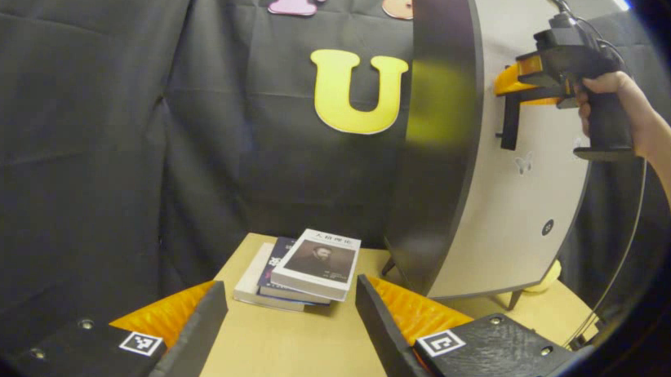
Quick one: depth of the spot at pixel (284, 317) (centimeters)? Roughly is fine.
Maybe 14 cm.
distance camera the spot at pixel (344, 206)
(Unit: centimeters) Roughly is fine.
It's about 25 cm away.
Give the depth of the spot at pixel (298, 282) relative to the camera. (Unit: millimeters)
Its depth is about 134 mm.
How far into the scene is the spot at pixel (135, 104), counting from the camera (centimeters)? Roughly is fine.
Estimated at 16 cm.
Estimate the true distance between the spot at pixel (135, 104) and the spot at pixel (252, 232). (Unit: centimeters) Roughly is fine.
18 cm or so.
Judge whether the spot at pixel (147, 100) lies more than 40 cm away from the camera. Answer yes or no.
No.
